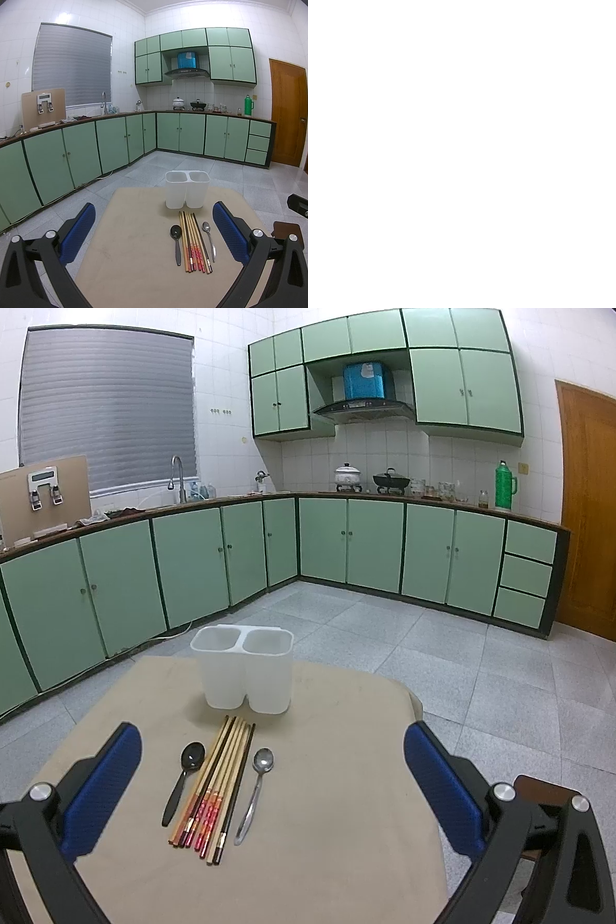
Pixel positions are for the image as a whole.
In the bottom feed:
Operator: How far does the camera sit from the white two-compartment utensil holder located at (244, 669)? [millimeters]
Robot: About 474 mm.
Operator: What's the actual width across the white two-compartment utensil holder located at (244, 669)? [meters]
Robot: About 0.145 m.
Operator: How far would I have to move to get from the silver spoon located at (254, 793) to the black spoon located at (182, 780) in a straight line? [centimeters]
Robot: About 9.9 cm.
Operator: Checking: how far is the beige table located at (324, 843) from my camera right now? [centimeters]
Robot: About 30.0 cm.
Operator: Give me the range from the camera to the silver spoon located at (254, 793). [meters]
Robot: About 0.369 m.
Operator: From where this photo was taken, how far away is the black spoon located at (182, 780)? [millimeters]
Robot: About 385 mm.
